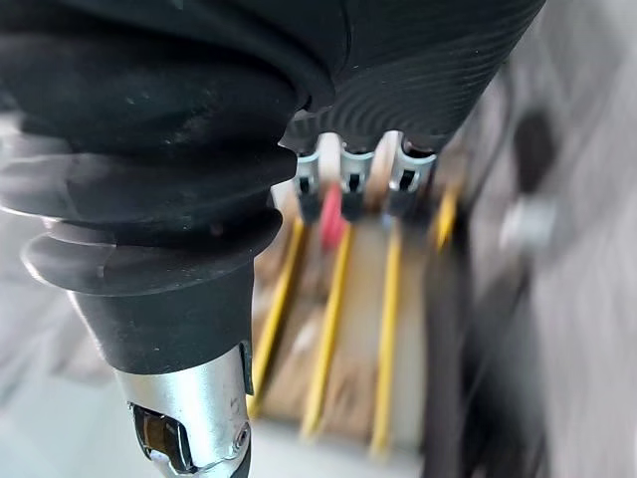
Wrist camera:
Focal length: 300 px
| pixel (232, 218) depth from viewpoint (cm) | 7.0 |
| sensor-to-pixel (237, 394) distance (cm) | 9.7 |
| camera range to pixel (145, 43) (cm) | 4.0 |
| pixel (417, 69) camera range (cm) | 6.3 |
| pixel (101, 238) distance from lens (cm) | 5.9 |
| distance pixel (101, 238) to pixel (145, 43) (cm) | 3.7 |
